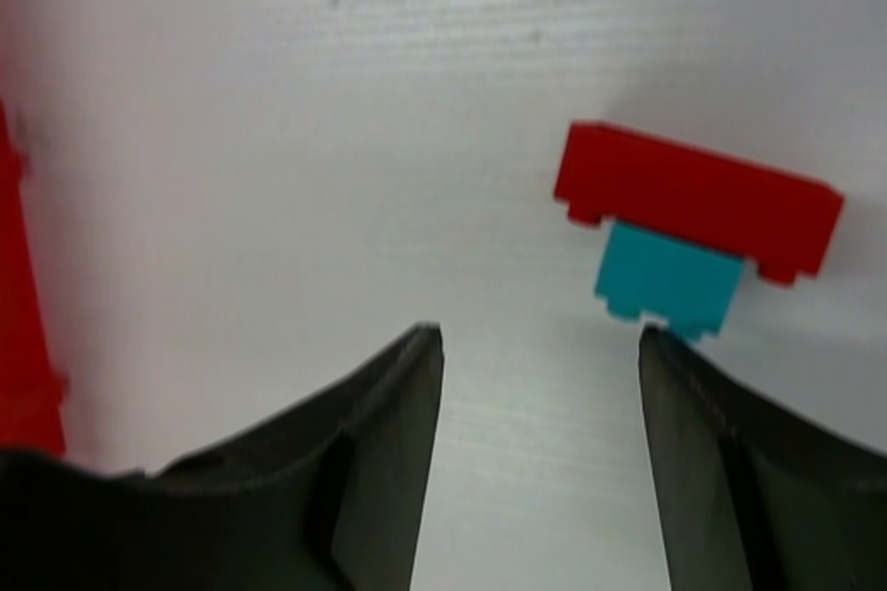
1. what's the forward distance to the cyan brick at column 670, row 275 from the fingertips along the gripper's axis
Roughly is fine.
17 mm
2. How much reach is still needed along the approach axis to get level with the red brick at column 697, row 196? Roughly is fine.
29 mm
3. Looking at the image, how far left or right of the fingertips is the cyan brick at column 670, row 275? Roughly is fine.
right by 31 mm
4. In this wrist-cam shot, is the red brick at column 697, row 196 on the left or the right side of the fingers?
right
